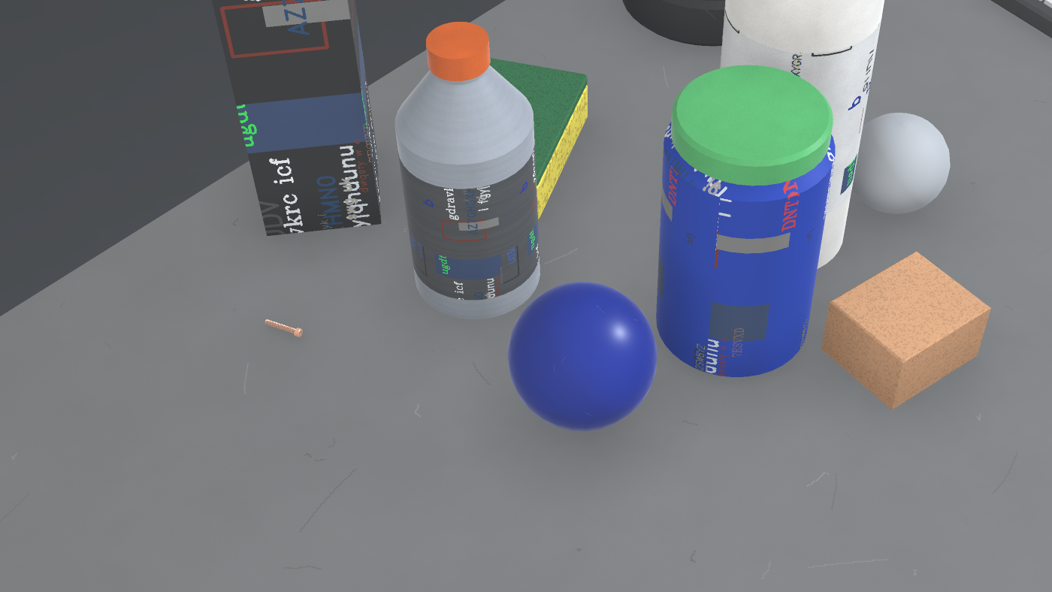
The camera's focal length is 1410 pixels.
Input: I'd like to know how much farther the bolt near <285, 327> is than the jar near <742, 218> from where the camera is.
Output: Around 12cm
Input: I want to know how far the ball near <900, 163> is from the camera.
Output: Around 76cm
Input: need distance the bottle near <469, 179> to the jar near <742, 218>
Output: Around 14cm
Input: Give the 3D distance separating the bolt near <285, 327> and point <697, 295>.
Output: Around 22cm
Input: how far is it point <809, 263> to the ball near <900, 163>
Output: Around 12cm
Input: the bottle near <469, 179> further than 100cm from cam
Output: No
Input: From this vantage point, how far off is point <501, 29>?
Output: Around 94cm
